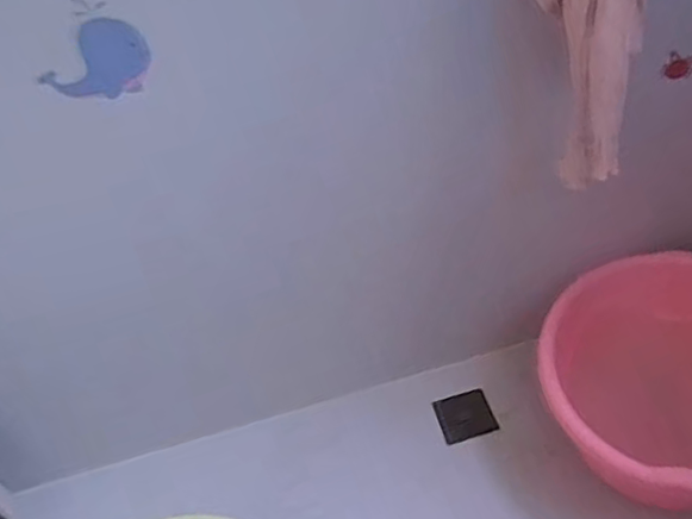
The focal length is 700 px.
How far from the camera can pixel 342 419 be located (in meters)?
1.18

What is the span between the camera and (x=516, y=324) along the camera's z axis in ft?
4.07

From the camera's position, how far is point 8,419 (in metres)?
1.11

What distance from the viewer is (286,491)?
1108 millimetres

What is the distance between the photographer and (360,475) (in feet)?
3.83

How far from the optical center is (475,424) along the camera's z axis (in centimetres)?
122.6

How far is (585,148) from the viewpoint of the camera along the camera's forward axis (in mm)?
905

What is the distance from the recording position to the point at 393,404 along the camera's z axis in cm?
121.3

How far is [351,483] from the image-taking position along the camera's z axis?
1.16 meters

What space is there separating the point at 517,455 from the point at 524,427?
0.05 m

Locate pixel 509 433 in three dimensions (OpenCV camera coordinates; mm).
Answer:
(298, 317, 1227)

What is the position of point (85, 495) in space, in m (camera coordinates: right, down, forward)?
(-0.377, 0.361, 1.159)

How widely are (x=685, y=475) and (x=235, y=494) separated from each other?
0.66 meters

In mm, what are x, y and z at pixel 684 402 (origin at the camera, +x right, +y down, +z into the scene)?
(559, 238, 1066)
